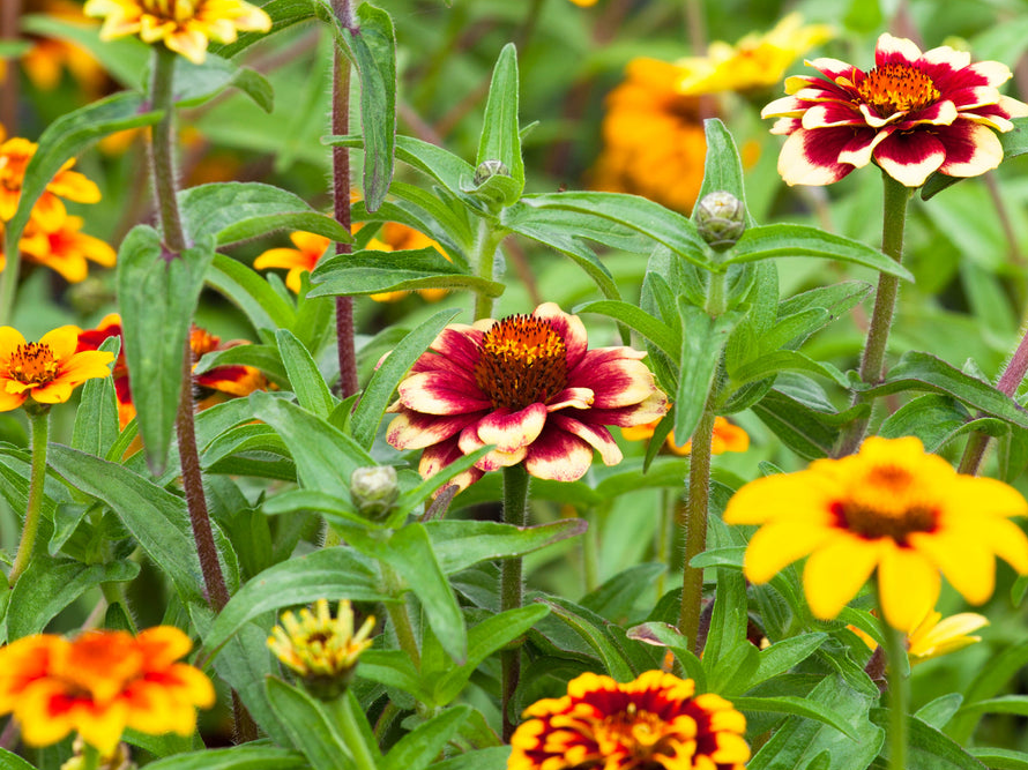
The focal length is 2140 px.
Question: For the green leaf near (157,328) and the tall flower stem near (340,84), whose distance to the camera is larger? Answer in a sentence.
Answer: In this photo, of the green leaf near (157,328) and the tall flower stem near (340,84), the more distant one is the tall flower stem.

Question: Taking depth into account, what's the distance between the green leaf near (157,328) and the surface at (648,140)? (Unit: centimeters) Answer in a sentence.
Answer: The estimated distance from the surface at (648,140) to the green leaf near (157,328) is 32cm.

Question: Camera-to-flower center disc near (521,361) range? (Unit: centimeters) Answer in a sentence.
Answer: The camera sees the flower center disc near (521,361) at a depth of 32cm.

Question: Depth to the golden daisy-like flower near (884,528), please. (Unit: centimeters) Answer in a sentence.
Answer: The golden daisy-like flower near (884,528) is at a depth of 28cm.

